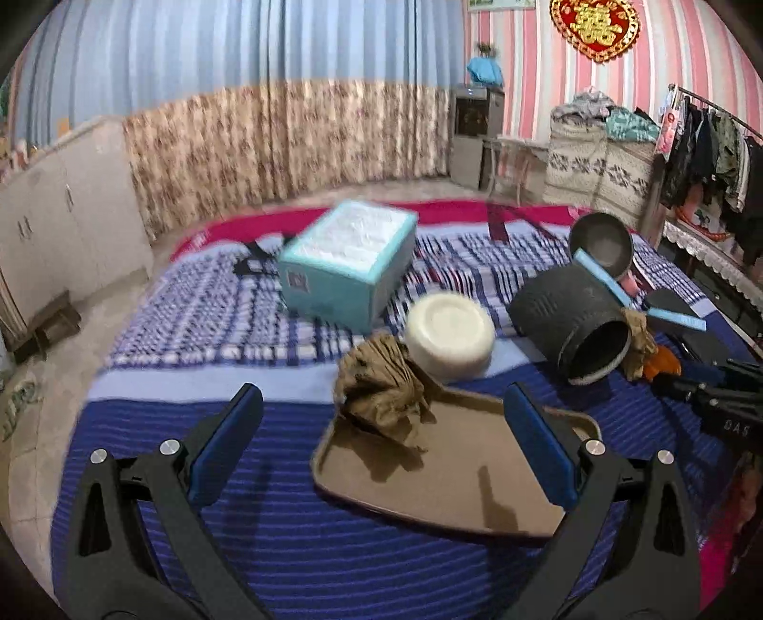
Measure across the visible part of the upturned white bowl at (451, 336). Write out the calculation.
Physical size ≈ 5.7 cm
Edge pixels: (404, 328), (493, 348)
Size in pixels = √((493 − 404)² + (348 − 328)²) = 91 px
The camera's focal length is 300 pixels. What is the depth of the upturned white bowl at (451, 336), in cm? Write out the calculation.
Depth = focal length × physical size ÷ size in pixels = 300 × 5.7 ÷ 91 = 18.8 cm
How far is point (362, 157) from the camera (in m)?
2.300
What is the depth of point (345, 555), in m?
0.088
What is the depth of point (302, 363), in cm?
17.1
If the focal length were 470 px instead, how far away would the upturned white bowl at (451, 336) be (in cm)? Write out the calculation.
Depth = focal length × physical size ÷ size in pixels = 470 × 5.7 ÷ 91 = 29.4 cm
